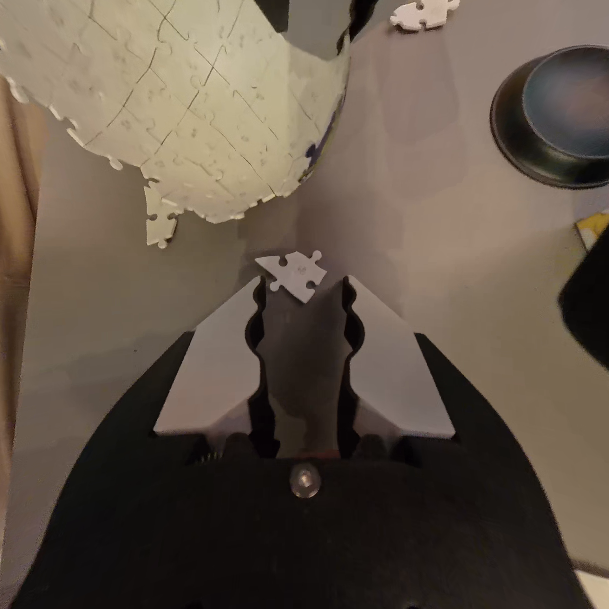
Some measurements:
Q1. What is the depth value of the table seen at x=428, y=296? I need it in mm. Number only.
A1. 149

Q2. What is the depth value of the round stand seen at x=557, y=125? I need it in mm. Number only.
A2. 145

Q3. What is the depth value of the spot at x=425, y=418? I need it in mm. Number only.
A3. 65

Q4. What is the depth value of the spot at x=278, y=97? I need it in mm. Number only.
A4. 149

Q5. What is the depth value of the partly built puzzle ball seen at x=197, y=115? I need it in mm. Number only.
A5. 161

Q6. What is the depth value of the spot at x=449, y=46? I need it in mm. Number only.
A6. 170

